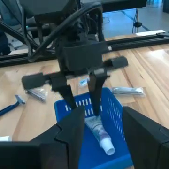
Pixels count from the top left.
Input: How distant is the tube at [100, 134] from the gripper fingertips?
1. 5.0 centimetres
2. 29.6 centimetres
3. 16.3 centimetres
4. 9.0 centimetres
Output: 3
